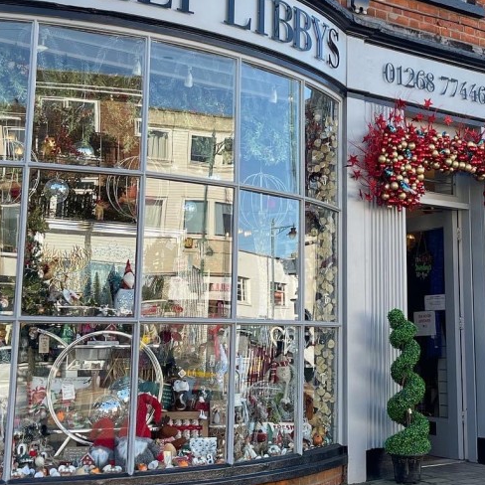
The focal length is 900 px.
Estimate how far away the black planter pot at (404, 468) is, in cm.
727.7
